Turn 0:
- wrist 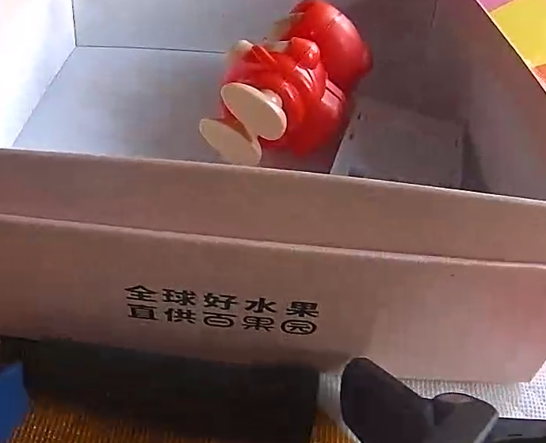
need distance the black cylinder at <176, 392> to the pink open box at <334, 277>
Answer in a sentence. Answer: Between the black cylinder at <176, 392> and the pink open box at <334, 277>, the distance is 5.1 cm.
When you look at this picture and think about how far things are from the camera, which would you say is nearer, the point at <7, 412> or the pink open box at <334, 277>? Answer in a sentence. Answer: For the point at <7, 412> versus the pink open box at <334, 277>, closer to the camera is the point at <7, 412>.
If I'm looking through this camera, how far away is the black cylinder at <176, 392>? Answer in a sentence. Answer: The black cylinder at <176, 392> is at a depth of 14.9 cm.
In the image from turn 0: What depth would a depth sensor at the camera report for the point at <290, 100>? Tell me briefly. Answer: The point at <290, 100> is at a depth of 21.6 cm.
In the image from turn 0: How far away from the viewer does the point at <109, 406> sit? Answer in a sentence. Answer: Looking through the camera, the point at <109, 406> is about 15.0 cm away.
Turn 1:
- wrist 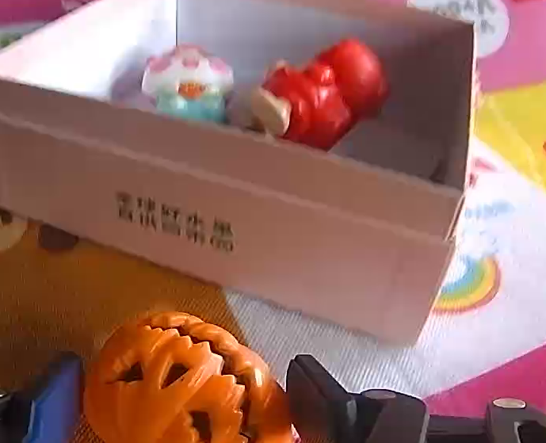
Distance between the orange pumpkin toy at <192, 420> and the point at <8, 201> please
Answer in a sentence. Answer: A straight line from the orange pumpkin toy at <192, 420> to the point at <8, 201> would be 16.1 cm long.
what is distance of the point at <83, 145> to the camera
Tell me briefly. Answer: The point at <83, 145> is at a depth of 21.1 cm.
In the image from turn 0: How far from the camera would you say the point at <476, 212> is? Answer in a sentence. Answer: The camera sees the point at <476, 212> at a depth of 12.8 cm.
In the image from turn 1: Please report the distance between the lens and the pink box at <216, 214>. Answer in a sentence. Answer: Along the camera's viewing axis, the pink box at <216, 214> is 20.9 cm out.
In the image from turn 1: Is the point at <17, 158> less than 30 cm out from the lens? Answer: Yes
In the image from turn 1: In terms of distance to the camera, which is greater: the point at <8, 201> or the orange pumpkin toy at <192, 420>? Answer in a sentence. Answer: Of the point at <8, 201> and the orange pumpkin toy at <192, 420>, the one farther from the camera is the point at <8, 201>.
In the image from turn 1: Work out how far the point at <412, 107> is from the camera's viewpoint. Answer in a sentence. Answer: The point at <412, 107> lies at roughly 33.0 cm from the camera.
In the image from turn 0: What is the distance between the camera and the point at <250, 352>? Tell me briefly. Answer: The point at <250, 352> is at a depth of 16.0 cm.
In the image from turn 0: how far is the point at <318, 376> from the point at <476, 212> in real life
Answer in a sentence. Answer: The estimated distance from the point at <318, 376> to the point at <476, 212> is 6.2 cm.
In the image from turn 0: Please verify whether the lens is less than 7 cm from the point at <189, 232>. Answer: No
